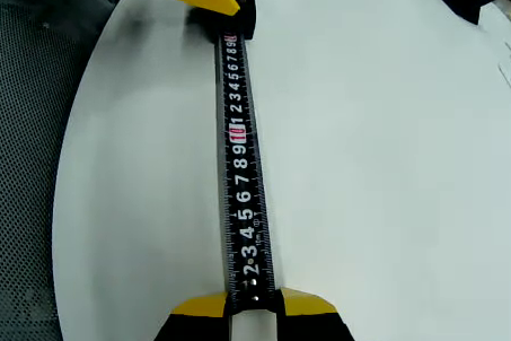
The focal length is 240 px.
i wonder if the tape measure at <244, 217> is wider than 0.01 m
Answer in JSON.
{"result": true}

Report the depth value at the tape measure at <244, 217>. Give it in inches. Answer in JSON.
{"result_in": 5.0}

